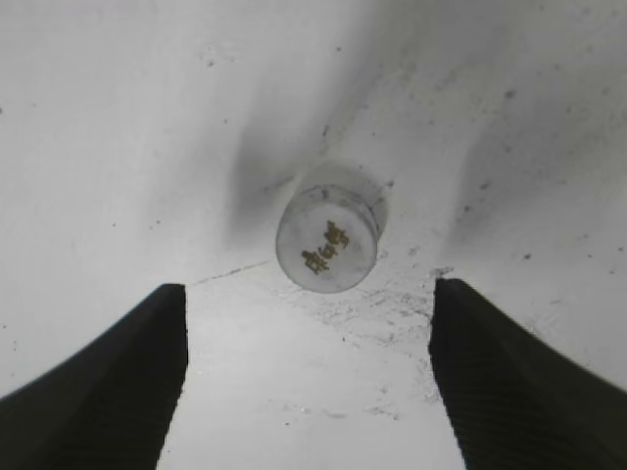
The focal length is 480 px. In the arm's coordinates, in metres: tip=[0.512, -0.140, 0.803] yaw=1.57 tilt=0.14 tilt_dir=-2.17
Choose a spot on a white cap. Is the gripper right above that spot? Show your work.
White cap: at (328, 239)
Where the gripper would land: (318, 276)
Error right in the picture ≈ 0.003 m
Error up in the picture ≈ 0.012 m
Picture right, in the arm's axes = (cos(yaw), sin(yaw)) = (cos(1.57), sin(1.57)) = (0.001, 1.000)
Picture up, in the arm's axes = (-sin(yaw), cos(yaw)) = (-1.000, 0.001)
Move = error right * picture right + error up * picture up = 0.003 * (0.001, 1.000) + 0.012 * (-1.000, 0.001) = (-0.012, 0.003) m
Target = tip + move = (0.512, -0.140) + (-0.012, 0.003) = (0.500, -0.137) m
Length of the move = sqrt((-0.012)^2 + 0.003^2) = 0.012 m
Lined up (within 0.02 m)? 0.012 < 0.02, so yes
